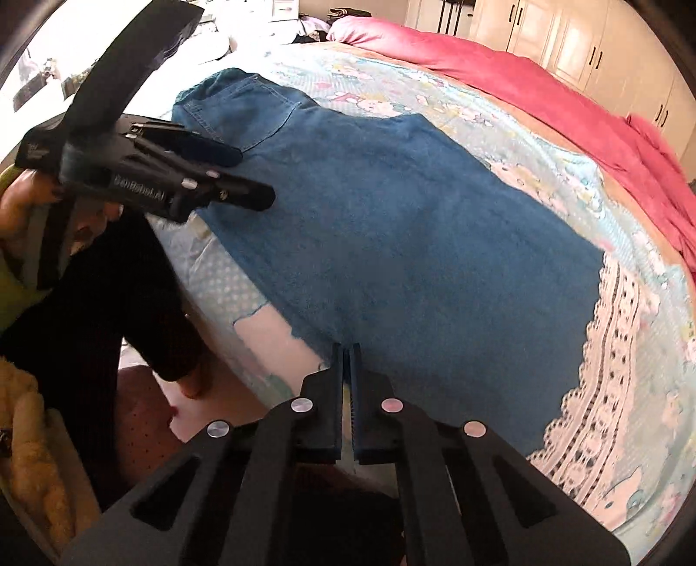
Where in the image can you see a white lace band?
[609,370]

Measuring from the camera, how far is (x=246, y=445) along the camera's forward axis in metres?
0.062

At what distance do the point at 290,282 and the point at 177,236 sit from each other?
115mm

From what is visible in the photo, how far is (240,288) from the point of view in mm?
155

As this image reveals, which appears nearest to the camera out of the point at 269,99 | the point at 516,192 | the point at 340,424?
the point at 340,424

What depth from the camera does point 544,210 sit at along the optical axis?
0.181 metres

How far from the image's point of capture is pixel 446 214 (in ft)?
0.552

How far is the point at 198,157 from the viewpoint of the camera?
0.585 feet

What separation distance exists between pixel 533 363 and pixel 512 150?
0.312 meters

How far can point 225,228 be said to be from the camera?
161 mm

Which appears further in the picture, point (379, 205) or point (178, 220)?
point (379, 205)

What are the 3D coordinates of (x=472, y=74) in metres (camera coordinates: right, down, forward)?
(0.349, -0.584, 0.498)

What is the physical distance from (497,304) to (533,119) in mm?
659

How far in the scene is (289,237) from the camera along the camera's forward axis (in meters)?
0.151

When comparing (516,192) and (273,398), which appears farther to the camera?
(516,192)

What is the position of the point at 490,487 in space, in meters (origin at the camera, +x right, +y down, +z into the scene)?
(0.033, 0.046, 0.041)

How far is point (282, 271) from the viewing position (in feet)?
0.470

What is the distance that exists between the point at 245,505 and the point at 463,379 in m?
0.107
